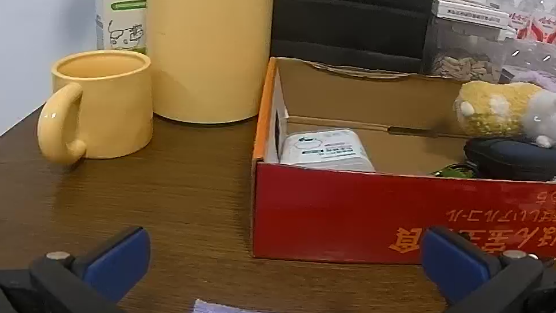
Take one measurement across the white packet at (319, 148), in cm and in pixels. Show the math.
True size ≈ 6.3 cm
Opposite edges: (282, 146), (365, 151)
Size in the image = √((365 - 282)² + (151 - 146)²) = 83 px
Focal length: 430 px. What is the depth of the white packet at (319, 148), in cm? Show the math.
Distance from the camera = focal length × true size / size in the image = 430 × 6.3 / 83 = 32.6 cm
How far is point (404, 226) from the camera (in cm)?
24.8
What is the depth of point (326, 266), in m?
0.261
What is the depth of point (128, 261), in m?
0.118
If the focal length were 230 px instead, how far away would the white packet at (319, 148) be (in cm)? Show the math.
Distance from the camera = focal length × true size / size in the image = 230 × 6.3 / 83 = 17.5 cm
